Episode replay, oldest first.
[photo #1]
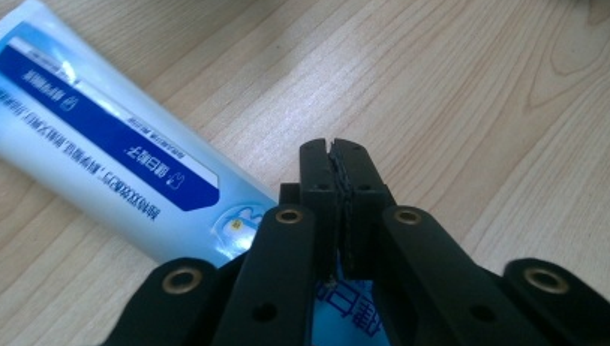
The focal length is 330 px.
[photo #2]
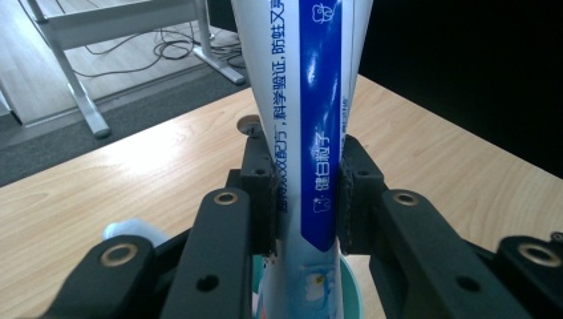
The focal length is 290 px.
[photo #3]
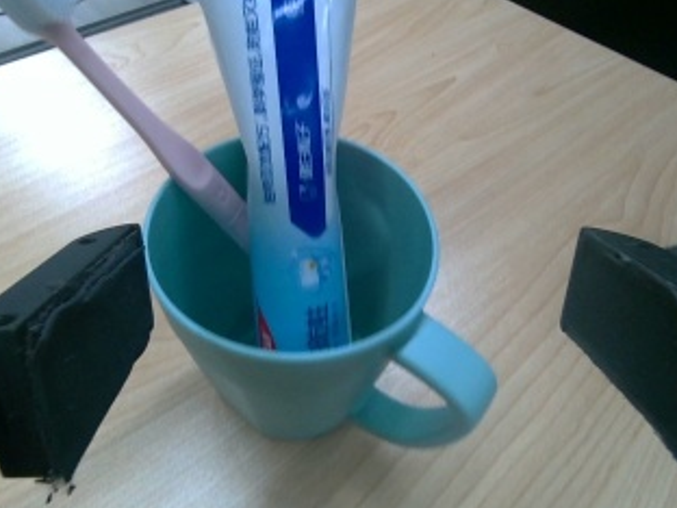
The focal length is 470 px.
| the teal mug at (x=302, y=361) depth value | 12 cm |
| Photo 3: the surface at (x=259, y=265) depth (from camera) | 15 cm |
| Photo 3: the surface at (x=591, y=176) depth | 32 cm |
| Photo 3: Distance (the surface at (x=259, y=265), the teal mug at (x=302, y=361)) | 4 cm |
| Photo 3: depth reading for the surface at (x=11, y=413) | 6 cm |
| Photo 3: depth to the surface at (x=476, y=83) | 37 cm |
